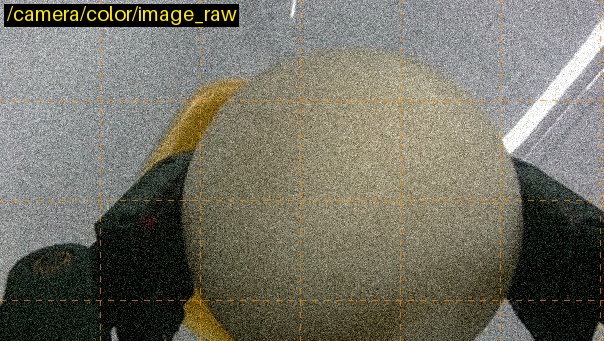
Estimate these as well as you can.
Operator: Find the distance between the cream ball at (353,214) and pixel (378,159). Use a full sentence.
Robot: The cream ball at (353,214) and pixel (378,159) are 0.010m apart.
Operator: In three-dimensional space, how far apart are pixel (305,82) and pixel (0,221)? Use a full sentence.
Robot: Measured in 3D, the distance from pixel (305,82) to pixel (0,221) is 0.204m.
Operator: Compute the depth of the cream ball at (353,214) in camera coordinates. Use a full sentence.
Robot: The camera is separated from the cream ball at (353,214) by 0.068m.
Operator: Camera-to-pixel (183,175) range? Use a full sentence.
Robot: From the viewpoint of this photo, pixel (183,175) is 0.088m away.
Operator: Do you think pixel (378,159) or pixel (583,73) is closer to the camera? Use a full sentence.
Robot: The nearer to the camera, of pixel (378,159) and pixel (583,73), is pixel (378,159).
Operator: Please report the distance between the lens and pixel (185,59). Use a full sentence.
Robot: Relative to the camera, pixel (185,59) sits at a depth of 0.179m.
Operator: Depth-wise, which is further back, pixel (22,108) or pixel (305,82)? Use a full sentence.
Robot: Of pixel (22,108) and pixel (305,82), the more distant from the viewpoint is pixel (22,108).
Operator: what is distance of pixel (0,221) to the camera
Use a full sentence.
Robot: From the lens, pixel (0,221) is about 0.200m away.
